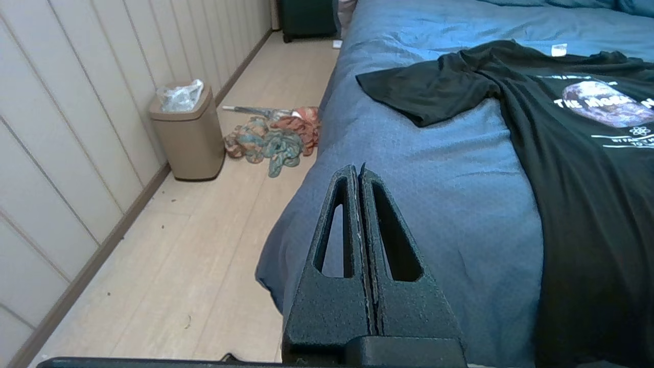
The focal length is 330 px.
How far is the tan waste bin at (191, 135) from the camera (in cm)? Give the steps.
Physical span ≈ 23.2 cm
Endpoints: (161, 144), (221, 128)
Apparent span = √((221 − 161)² + (144 − 128)²) = 62 px
Depth = focal length × physical span ÷ apparent span = 330 × 23.2 ÷ 62 = 123.5 cm
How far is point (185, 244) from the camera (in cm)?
113.1
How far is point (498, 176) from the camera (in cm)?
41.8
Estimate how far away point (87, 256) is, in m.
1.038
